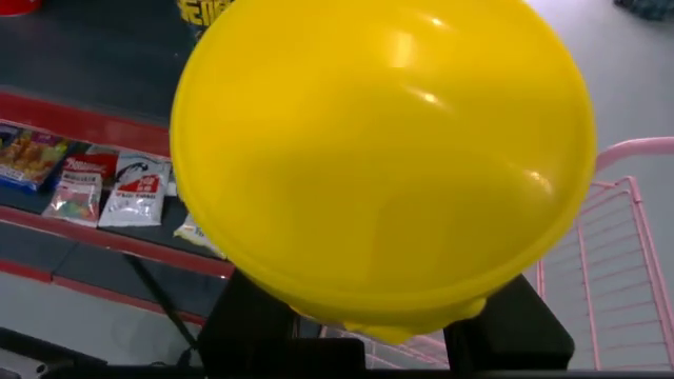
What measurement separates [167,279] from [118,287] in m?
0.148

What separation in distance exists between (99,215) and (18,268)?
61.3cm

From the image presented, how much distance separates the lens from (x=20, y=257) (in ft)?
3.656

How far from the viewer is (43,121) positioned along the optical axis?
16.70 inches

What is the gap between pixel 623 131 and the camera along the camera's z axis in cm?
174.5

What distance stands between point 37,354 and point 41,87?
300mm

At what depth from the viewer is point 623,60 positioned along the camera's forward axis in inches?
80.28

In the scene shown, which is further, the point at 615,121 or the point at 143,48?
the point at 615,121

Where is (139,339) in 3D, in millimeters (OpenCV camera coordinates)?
(-603, 460, 1091)

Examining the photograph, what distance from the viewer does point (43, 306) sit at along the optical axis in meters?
1.140

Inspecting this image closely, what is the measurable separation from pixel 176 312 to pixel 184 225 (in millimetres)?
452

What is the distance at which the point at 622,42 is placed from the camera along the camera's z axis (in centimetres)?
212.4

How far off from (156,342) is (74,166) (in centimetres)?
59.7

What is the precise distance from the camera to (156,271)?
3.644 feet

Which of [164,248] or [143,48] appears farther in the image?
[164,248]

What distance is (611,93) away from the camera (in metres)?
1.886

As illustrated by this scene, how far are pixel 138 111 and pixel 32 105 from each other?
13.3 centimetres

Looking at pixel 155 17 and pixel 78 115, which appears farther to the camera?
pixel 155 17

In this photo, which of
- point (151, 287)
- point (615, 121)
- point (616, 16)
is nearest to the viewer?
point (151, 287)

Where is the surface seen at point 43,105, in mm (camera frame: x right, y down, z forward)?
(-339, -100, 412)

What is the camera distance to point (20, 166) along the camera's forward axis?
78.3cm

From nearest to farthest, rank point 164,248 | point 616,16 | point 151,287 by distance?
point 164,248, point 151,287, point 616,16

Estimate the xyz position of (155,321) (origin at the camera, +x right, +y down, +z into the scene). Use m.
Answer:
(-0.567, 0.414, 1.116)
